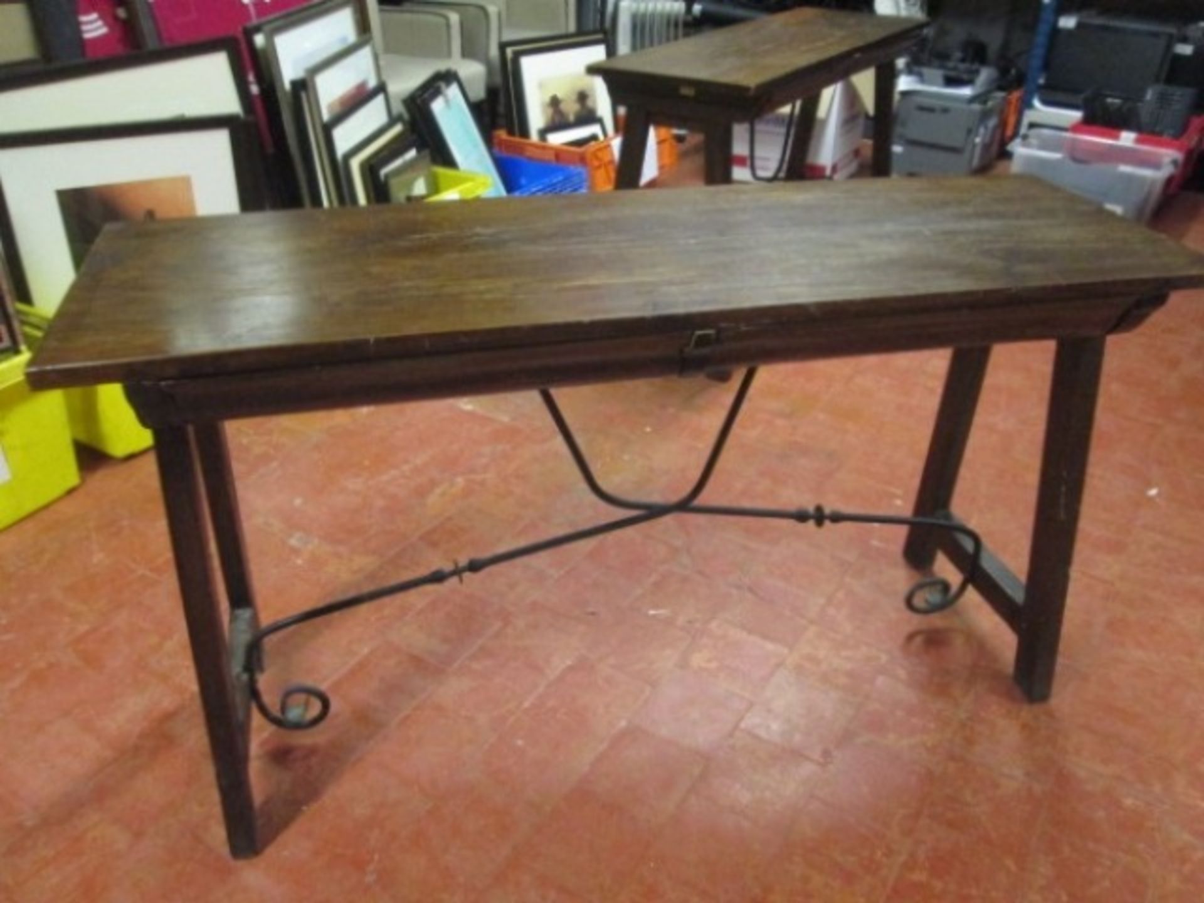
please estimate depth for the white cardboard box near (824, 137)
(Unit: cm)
422.9cm.
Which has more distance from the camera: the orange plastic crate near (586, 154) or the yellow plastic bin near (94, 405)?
The orange plastic crate.
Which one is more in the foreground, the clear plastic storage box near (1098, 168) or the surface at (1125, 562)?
The surface at (1125, 562).
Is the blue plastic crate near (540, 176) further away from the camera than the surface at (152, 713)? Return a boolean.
True
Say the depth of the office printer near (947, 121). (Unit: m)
4.272m.
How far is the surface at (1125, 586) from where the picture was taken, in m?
2.761m.
